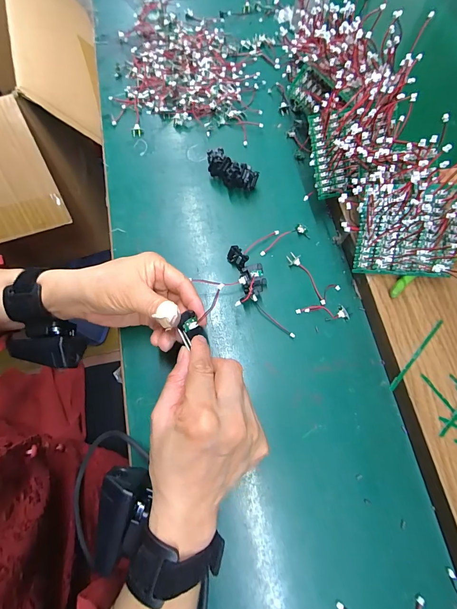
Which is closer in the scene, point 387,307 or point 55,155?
point 387,307

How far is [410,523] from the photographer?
0.858ft

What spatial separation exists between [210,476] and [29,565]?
144 mm

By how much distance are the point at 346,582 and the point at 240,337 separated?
0.718 feet

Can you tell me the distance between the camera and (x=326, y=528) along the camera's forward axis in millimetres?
261

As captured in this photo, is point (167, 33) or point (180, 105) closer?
point (180, 105)

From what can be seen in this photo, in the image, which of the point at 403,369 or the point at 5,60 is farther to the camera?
the point at 5,60

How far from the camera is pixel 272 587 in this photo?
249 mm

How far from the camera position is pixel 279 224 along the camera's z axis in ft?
1.172

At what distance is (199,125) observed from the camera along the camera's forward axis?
412mm

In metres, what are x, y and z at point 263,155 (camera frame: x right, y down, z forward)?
(0.046, -0.192, 0.397)

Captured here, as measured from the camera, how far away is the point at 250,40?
0.459m

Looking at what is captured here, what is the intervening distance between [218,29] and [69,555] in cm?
68.4

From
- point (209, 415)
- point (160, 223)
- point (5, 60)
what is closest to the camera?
point (209, 415)

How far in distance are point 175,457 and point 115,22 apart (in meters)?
0.624

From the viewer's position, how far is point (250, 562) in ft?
0.833

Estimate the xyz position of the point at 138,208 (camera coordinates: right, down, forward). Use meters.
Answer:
(-0.108, -0.114, 0.368)

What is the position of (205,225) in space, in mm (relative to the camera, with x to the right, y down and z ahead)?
(-27, -93, 362)

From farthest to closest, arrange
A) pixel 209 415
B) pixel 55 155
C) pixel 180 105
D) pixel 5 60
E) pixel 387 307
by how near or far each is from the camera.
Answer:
pixel 5 60 → pixel 55 155 → pixel 180 105 → pixel 387 307 → pixel 209 415

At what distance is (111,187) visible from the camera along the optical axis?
14.89 inches

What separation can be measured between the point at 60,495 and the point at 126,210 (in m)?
0.322

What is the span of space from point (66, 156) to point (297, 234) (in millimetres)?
468

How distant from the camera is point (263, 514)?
0.267m
